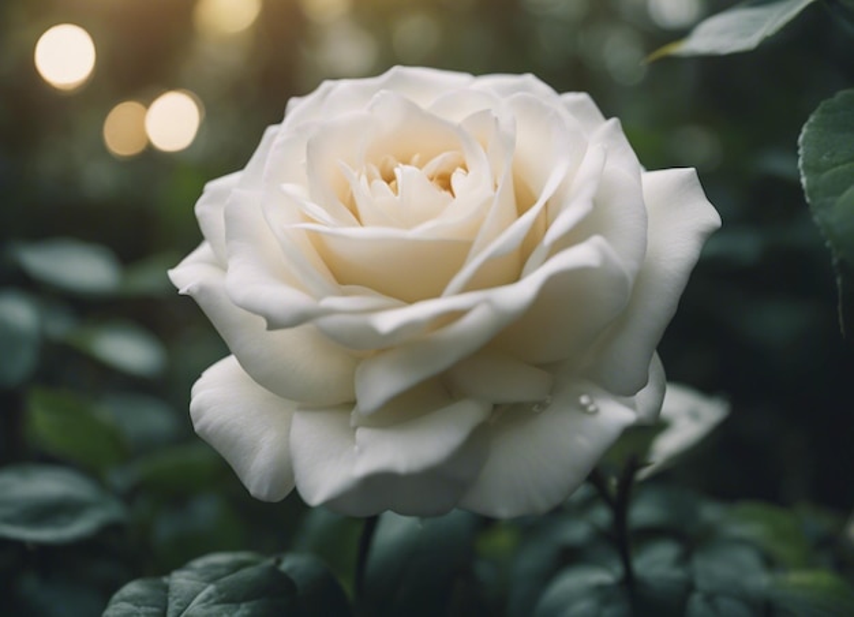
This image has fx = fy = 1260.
Prompt: For this image, determine the depth of the rose petal seen at 460,303.
Response: 0.214 metres

Prompt: What's farther from the viewpoint: point 741,247 or the rose bloom seen at 437,296?
Response: point 741,247

Prompt: The green leaf seen at 70,265 closer than the outer rose petal seen at 658,276? (Y/N)
Response: N

Prompt: Determine whether the rose stem seen at 620,512 is located at a distance greater than 0.36 metres from the camera. (Y/N)
Response: N

